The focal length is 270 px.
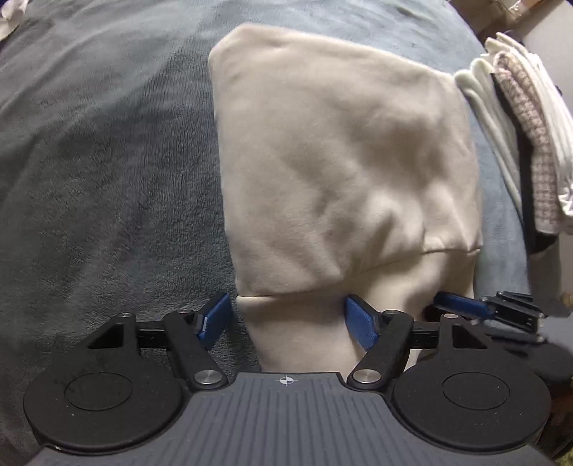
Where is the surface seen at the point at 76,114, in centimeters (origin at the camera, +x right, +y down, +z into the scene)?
(-16.8, -9.7, 14.9)

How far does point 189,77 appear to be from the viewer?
18.5 cm

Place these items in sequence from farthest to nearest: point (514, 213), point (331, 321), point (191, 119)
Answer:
1. point (514, 213)
2. point (191, 119)
3. point (331, 321)

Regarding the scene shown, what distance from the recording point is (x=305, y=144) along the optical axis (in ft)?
0.48

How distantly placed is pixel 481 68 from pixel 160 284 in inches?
19.92

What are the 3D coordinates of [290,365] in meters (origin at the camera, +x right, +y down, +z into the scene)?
(0.002, 0.070, 0.135)

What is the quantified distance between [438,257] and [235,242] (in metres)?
0.15

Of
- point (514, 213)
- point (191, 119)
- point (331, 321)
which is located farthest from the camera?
point (514, 213)

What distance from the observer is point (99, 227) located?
5.74 inches

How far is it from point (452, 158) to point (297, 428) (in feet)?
0.77

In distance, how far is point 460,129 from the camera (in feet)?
0.66

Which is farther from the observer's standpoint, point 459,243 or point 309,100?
point 459,243

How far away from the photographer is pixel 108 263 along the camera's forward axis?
14.5 centimetres

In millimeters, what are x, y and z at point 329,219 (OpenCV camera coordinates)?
(23, -9, 147)

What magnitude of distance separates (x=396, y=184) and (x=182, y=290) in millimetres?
162

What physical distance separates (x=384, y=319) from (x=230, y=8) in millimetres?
326

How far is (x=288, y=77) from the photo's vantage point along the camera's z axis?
0.499 feet

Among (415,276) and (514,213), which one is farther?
(514,213)

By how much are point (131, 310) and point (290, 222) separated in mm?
115

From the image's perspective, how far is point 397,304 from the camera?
170 millimetres

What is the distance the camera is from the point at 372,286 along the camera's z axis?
16.2 centimetres

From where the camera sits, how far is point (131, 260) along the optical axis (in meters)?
0.15

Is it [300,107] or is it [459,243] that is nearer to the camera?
[300,107]
